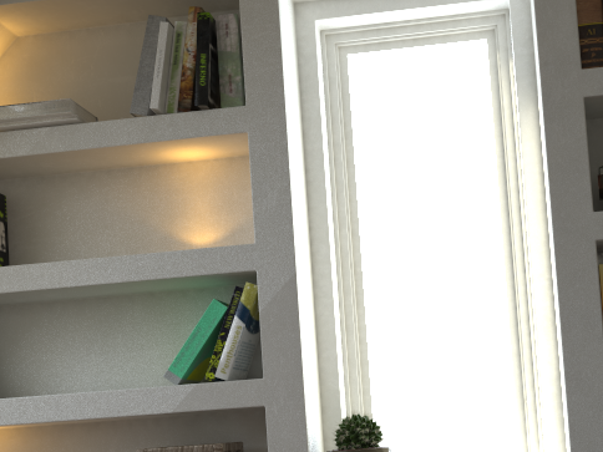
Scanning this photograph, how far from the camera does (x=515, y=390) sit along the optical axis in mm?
2740

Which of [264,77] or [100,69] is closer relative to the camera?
[264,77]

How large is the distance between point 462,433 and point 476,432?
0.04m

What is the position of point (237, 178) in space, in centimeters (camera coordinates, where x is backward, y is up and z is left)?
(-287, 12, 16)

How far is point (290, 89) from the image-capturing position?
2.75 m

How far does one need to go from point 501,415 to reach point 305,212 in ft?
2.39

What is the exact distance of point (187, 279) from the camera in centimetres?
268

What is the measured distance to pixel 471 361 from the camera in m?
2.83

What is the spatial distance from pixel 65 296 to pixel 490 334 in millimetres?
1101

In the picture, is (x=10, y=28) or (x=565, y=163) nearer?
(x=565, y=163)

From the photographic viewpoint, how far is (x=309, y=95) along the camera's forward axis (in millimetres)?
2870

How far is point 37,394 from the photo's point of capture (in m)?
2.88

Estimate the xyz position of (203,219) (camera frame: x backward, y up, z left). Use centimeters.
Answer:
(-287, 1, 25)

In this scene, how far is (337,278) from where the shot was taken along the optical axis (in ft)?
9.33

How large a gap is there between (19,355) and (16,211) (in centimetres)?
38

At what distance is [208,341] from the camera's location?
266cm

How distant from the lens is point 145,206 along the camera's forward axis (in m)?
2.91

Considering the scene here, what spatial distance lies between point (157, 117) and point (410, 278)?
766mm

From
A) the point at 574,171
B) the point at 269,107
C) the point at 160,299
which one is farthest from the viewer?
the point at 160,299

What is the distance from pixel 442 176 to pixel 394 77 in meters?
0.30

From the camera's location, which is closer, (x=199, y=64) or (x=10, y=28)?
(x=199, y=64)

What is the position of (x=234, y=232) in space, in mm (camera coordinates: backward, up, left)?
(-2847, -18, 169)

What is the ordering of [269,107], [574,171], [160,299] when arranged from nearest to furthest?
[574,171] → [269,107] → [160,299]
